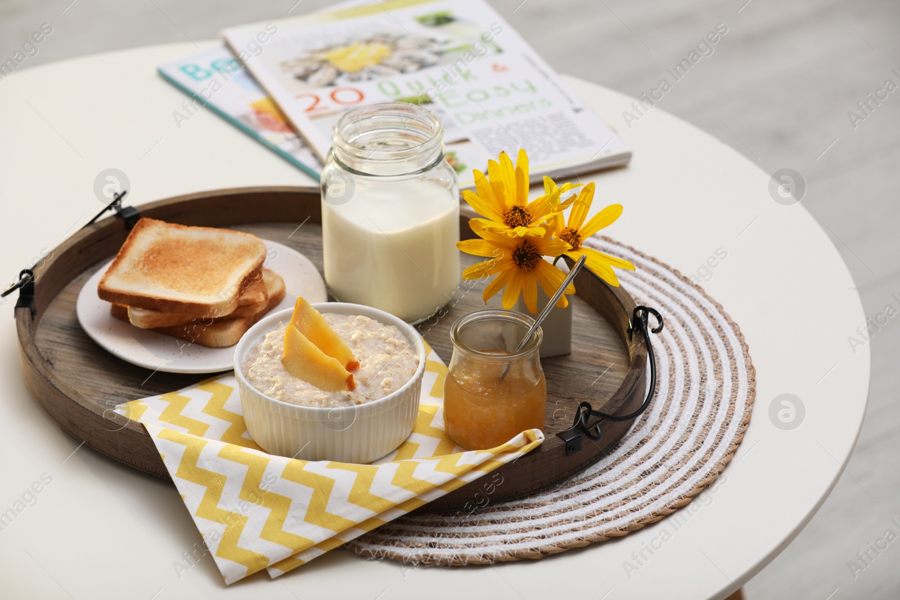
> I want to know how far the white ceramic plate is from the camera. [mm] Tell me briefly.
About 803 mm from the camera.
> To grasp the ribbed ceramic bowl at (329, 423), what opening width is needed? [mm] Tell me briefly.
Approximately 96 mm.
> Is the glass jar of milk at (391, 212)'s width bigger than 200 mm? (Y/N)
N
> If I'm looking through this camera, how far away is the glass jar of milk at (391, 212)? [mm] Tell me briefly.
The depth is 819 mm.
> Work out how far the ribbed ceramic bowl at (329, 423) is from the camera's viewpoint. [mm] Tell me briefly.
Somewhere near 713 mm.
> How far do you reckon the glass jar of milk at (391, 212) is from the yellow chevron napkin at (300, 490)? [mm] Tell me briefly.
About 201 mm apart.
